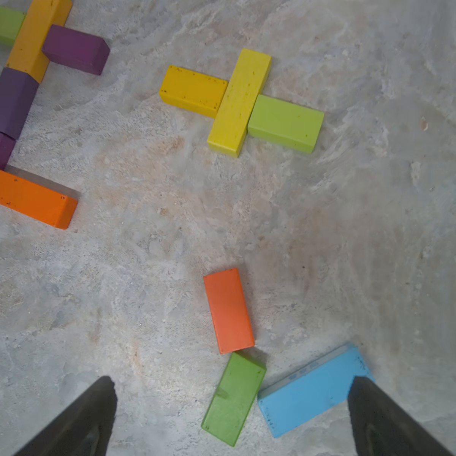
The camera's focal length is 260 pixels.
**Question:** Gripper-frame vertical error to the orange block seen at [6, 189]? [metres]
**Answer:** Up by 0.020 m.

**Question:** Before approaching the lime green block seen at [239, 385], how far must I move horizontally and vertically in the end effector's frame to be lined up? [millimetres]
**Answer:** Right by 5 mm; down by 99 mm.

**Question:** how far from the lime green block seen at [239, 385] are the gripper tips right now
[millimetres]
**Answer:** 123 mm.

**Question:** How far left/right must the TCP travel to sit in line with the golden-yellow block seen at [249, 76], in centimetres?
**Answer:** Right by 1.3 cm.

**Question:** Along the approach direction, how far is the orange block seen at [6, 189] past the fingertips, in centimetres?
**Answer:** 17.8 cm.

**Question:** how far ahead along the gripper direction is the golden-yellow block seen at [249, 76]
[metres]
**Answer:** 0.212 m.

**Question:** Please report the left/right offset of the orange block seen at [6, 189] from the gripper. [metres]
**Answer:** Left by 0.221 m.

